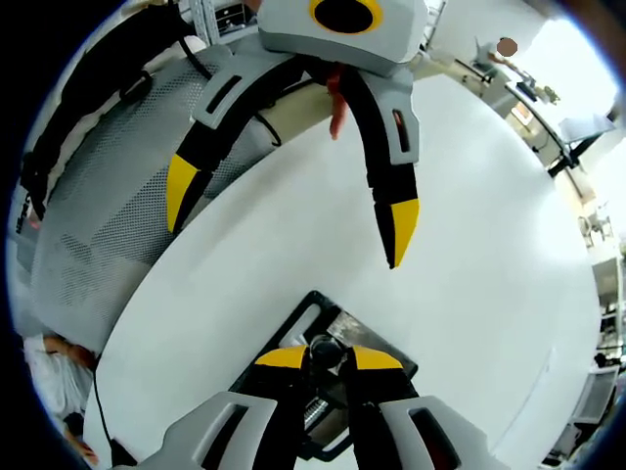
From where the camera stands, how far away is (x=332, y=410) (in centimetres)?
13.8

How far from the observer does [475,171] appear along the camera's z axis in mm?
248

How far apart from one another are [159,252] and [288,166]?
0.691ft

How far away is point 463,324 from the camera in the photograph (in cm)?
18.8

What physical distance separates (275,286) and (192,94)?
23.4cm

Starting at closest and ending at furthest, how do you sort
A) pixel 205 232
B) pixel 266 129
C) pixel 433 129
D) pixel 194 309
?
pixel 194 309
pixel 205 232
pixel 266 129
pixel 433 129

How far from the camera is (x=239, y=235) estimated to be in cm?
20.5

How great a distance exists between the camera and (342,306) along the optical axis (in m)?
0.191

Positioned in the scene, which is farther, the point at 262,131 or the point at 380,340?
the point at 262,131

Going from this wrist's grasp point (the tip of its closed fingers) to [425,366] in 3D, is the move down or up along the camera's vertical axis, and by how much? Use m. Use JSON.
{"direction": "down", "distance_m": 0.064}

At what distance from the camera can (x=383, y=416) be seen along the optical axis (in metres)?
0.046

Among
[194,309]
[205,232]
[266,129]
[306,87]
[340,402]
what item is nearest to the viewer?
[340,402]

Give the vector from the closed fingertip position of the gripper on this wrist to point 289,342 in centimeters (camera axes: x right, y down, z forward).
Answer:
(-3.6, 2.7, 5.4)

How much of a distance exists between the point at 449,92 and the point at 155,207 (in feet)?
2.022

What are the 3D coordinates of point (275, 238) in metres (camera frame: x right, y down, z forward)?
(-0.049, -0.010, 0.206)

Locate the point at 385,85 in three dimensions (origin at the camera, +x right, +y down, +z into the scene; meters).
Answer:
(0.035, -0.092, 0.087)

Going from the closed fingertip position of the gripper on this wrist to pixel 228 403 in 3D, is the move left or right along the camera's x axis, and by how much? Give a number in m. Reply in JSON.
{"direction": "left", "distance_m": 0.034}

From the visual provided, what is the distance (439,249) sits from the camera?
0.690 feet

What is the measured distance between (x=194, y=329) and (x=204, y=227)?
11.3 centimetres

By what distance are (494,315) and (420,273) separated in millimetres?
134

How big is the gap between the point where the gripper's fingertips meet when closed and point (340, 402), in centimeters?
6.1

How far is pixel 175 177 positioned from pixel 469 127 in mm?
461

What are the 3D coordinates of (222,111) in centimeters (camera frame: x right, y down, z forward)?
(-5.3, -7.2, 8.1)

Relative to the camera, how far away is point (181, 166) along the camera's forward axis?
9.2 cm

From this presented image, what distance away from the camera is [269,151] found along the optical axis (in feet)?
0.788

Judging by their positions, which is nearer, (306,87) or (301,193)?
(301,193)

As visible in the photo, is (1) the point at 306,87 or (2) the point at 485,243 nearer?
(2) the point at 485,243
